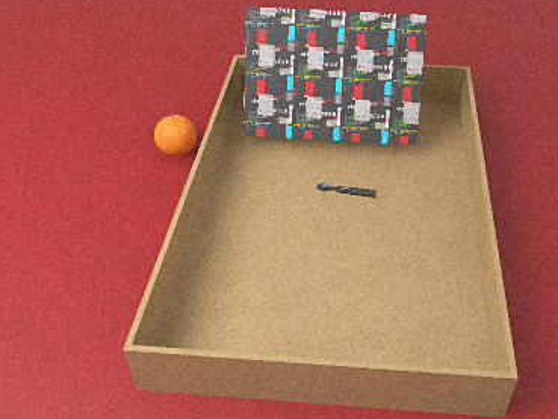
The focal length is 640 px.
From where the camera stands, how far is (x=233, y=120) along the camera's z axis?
1093 mm

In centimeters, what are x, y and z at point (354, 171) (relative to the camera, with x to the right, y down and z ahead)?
(11.6, -5.8, 98.2)

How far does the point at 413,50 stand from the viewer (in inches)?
37.21

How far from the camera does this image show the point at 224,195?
0.954 m

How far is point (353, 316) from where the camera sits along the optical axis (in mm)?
782

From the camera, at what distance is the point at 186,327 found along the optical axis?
785 millimetres

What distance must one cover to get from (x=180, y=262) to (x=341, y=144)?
34.2 cm

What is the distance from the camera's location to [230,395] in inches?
28.13

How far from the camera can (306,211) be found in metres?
0.923

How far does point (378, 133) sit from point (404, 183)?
0.297 feet

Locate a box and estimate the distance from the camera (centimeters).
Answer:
(333, 74), 97.2 centimeters

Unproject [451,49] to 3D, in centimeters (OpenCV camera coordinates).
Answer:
(34.1, -31.8, 124.9)

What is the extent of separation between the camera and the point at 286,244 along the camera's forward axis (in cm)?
87.7

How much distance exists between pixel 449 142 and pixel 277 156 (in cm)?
28.0

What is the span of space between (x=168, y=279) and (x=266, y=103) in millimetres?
340
